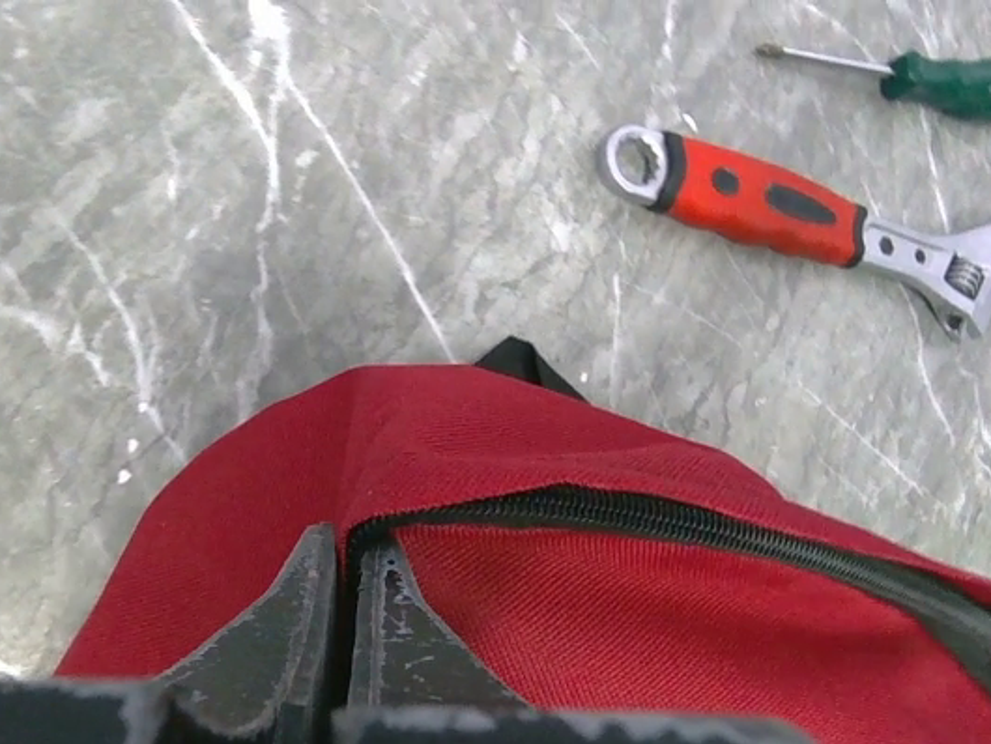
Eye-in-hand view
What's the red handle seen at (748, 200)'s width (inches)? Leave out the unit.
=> 1.4
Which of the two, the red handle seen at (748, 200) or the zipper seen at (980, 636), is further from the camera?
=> red handle
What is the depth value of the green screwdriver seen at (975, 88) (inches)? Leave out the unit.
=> 15.1
